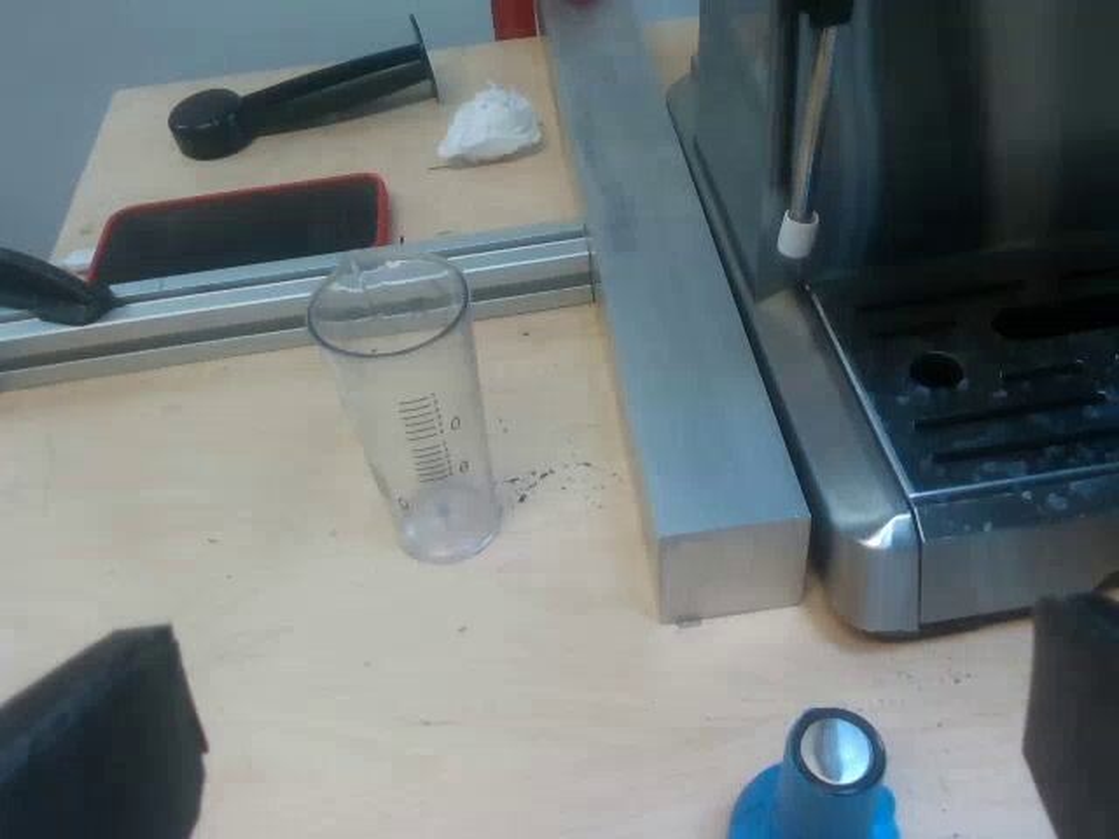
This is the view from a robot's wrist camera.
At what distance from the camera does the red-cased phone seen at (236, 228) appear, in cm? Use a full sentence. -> The estimated depth of the red-cased phone seen at (236, 228) from the camera is 54.6 cm.
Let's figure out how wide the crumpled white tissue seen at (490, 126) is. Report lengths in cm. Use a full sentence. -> In reality, the crumpled white tissue seen at (490, 126) is 5.2 cm wide.
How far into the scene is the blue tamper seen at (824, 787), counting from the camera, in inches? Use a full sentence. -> The z-distance from the camera to the blue tamper seen at (824, 787) is 10.7 in.
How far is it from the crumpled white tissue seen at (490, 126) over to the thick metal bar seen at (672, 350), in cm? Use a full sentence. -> distance from the crumpled white tissue seen at (490, 126) to the thick metal bar seen at (672, 350) is roughly 24.2 cm
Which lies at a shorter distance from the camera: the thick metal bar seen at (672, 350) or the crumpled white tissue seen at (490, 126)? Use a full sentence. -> Between the crumpled white tissue seen at (490, 126) and the thick metal bar seen at (672, 350), the nearer to the camera turns out to be the thick metal bar.
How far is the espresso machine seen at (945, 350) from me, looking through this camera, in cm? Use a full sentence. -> Along the camera's viewing axis, the espresso machine seen at (945, 350) is 38.6 cm out.
